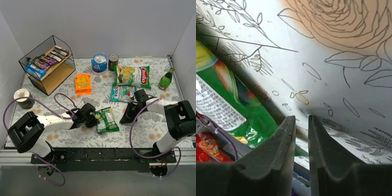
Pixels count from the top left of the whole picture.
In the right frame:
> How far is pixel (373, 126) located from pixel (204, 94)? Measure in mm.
approx. 98 mm
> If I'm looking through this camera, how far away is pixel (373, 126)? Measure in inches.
approx. 4.4 in
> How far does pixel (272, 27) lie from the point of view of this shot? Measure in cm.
approx. 10.0 cm
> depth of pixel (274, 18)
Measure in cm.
approx. 9.4 cm
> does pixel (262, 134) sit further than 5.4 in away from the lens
yes
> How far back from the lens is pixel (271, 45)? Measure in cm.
approx. 11.2 cm
